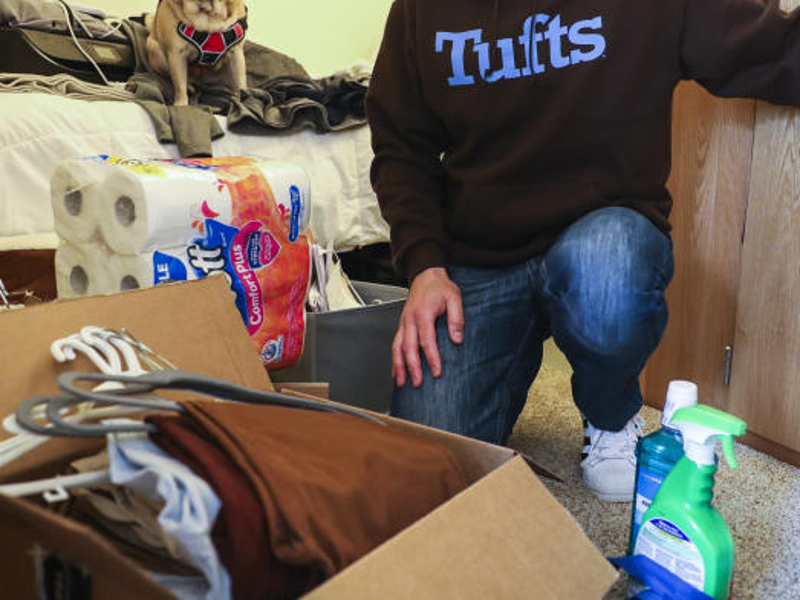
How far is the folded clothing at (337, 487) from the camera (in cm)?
66.7
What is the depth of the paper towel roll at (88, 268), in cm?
130.8
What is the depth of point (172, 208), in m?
1.230
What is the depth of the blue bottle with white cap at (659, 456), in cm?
97.2
